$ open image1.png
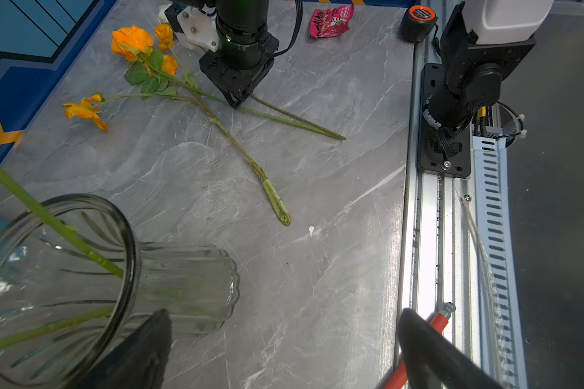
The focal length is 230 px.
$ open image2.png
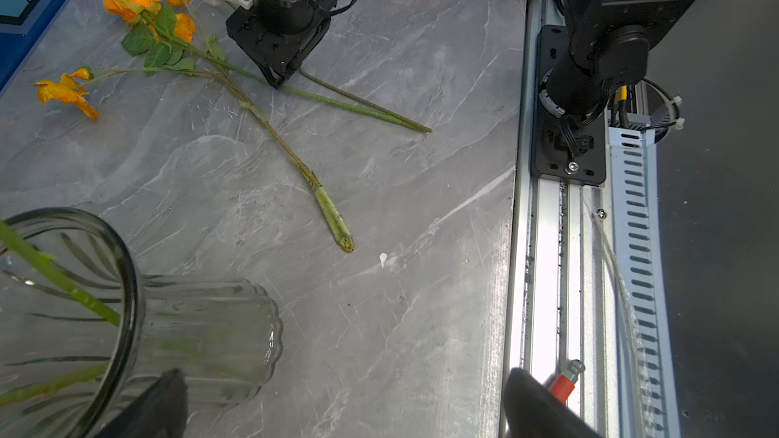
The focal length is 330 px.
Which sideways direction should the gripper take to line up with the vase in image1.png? left
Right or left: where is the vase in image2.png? left
